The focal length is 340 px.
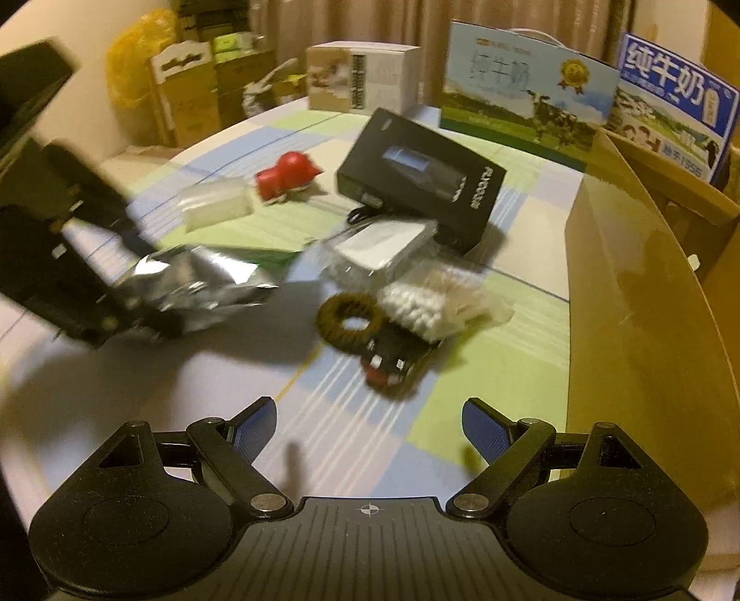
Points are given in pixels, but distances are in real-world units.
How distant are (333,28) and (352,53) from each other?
118.7 centimetres

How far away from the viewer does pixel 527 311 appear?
0.812 feet

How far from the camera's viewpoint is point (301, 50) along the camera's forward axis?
1324mm

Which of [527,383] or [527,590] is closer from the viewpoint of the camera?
[527,590]

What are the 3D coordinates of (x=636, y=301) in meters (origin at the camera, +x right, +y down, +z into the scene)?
(0.130, -0.009, 0.131)

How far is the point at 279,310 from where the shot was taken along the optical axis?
0.784 ft

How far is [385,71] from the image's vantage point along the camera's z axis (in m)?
0.47

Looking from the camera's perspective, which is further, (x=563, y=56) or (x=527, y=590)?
(x=563, y=56)

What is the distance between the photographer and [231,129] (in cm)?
50.4

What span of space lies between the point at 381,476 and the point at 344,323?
0.341 feet

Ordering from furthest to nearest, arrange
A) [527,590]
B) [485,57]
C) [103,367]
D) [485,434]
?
1. [485,57]
2. [103,367]
3. [485,434]
4. [527,590]

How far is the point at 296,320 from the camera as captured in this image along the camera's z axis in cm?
23.3

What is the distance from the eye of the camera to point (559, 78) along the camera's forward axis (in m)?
0.36

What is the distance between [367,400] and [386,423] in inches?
0.71

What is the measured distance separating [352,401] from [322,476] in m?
0.05

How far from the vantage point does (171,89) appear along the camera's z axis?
91.2cm

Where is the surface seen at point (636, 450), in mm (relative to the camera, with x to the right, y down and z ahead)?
(70, 34, 65)

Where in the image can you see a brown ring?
(353,318)
